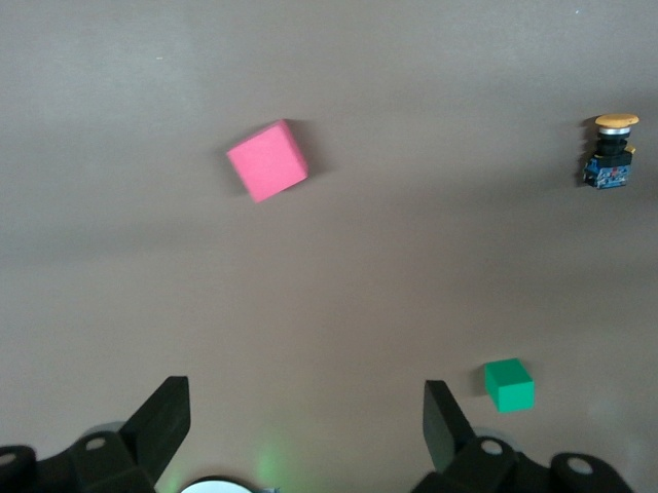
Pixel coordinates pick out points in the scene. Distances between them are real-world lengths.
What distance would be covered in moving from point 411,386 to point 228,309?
0.30 metres

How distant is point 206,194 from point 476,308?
38.6 centimetres

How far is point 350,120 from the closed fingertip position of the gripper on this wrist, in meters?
0.35

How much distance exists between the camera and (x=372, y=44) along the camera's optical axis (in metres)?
0.41

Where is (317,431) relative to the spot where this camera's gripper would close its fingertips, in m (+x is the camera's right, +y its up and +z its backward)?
(-0.014, -0.226, -0.467)

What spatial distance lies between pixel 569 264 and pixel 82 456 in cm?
57.1

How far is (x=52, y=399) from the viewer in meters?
0.59

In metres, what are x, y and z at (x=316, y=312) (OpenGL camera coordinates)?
(-0.022, -0.084, -0.542)

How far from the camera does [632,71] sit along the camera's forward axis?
17.04 inches

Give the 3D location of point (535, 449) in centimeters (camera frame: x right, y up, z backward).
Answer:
(34.2, -33.5, -66.5)

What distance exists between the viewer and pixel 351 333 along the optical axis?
1.827ft

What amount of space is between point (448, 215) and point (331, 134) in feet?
0.57

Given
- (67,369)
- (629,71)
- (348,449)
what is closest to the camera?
(629,71)

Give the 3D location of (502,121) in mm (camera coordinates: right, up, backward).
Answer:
(193, 147, -449)

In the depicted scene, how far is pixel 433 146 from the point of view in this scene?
1.501 feet

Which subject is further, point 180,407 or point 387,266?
point 387,266

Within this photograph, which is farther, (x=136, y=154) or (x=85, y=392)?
(x=85, y=392)

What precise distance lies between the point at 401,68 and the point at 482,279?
0.29 meters

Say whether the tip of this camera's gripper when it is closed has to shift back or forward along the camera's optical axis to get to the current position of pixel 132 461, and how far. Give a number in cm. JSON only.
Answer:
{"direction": "back", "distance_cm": 7.2}

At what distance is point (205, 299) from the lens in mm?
527

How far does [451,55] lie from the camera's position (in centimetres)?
42.0

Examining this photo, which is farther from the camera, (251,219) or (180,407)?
(251,219)

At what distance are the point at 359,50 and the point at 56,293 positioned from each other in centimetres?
48.2

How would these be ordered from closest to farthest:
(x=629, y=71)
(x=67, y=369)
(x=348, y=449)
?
(x=629, y=71) < (x=67, y=369) < (x=348, y=449)

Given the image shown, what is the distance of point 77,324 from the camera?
1.758 feet

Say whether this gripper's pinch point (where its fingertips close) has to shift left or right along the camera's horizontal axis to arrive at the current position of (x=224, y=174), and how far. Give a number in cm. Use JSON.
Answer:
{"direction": "left", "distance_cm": 11.4}

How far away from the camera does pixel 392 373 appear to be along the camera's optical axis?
58.8 centimetres
